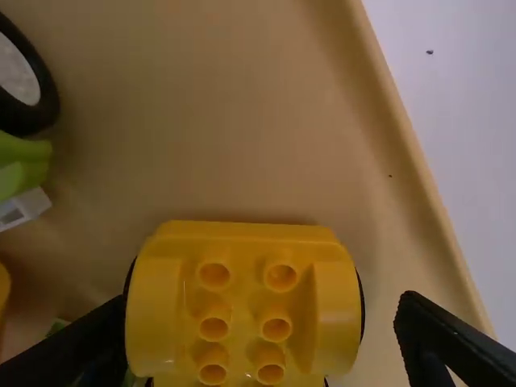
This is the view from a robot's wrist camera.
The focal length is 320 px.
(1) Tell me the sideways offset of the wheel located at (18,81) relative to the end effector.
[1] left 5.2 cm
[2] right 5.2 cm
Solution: 1
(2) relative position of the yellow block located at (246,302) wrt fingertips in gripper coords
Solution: Left 0.5 cm / up 1.2 cm / back 0.9 cm.
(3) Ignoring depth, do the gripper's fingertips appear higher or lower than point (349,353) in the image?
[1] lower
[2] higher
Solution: 2
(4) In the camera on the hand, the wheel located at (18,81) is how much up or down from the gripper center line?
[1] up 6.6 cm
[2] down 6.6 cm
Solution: 1
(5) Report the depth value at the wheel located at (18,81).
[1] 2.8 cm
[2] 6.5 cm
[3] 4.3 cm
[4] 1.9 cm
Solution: 2
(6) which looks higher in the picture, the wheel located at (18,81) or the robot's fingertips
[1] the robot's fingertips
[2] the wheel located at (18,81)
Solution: 2
